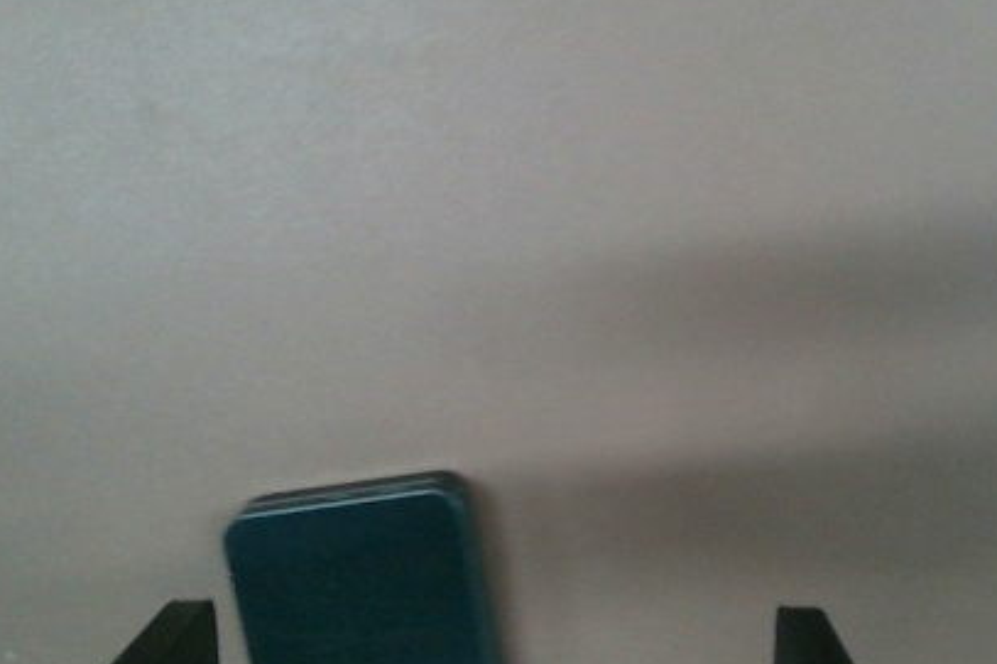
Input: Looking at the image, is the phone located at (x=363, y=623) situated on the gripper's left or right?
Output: Left
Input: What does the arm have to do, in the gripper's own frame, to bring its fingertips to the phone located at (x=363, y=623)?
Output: Left by 4.7 cm, down by 5.0 cm, forward by 10.4 cm
